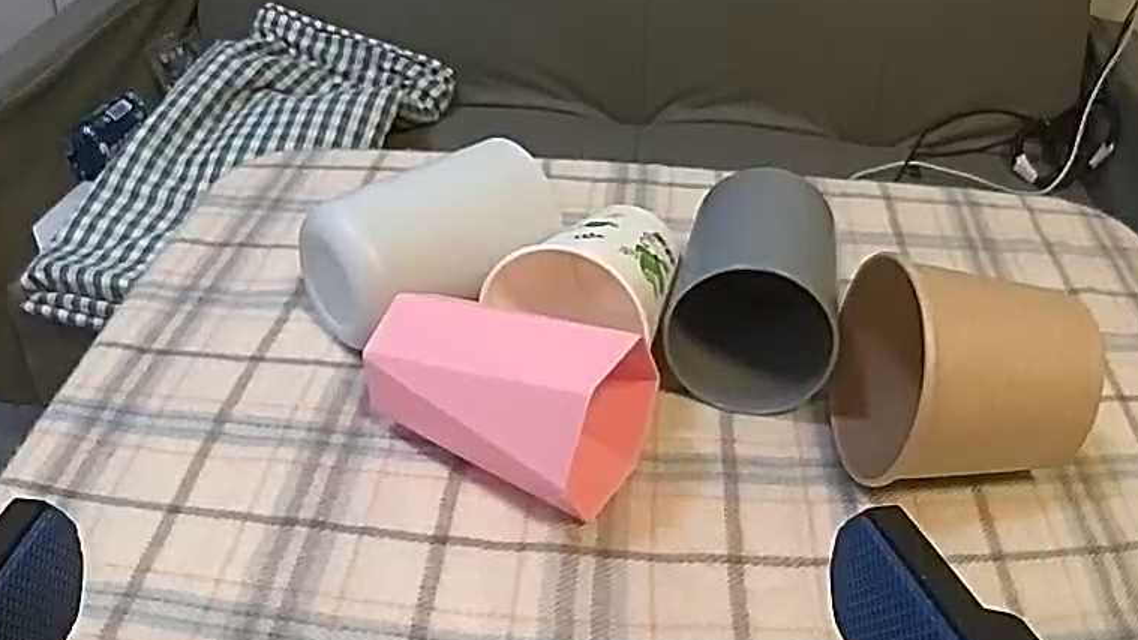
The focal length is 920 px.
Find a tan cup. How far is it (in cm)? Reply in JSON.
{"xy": [957, 370], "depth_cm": 27.7}
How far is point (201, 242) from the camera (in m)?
0.48
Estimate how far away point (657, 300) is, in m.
0.35
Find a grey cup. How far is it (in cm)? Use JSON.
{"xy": [750, 330], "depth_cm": 39.4}
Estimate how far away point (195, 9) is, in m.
1.20
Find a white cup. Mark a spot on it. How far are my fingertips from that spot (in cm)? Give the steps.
Where the fingertips would meet: pixel (452, 488), depth ≈ 13.1 cm
White cup: pixel (607, 269), depth ≈ 33.8 cm
Forward = object depth − fingertip depth = 33.8 − 13.1 = 20.7 cm
Right of the fingertips ≈ 5.7 cm
Down from the fingertips ≈ -2.7 cm
Total distance = √(forward² + right² + down²) = √(20.7² + 5.7² + (-2.7)²) = 21.6 cm
